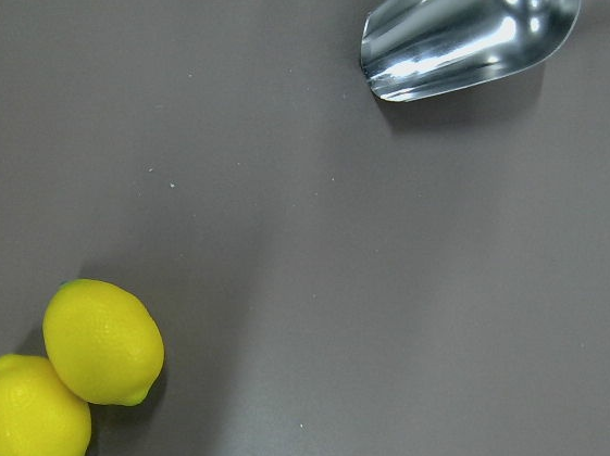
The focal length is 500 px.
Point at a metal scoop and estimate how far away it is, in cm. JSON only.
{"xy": [464, 42], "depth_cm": 35.9}
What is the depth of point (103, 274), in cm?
37.3
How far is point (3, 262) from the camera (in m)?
0.37
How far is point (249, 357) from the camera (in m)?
0.37
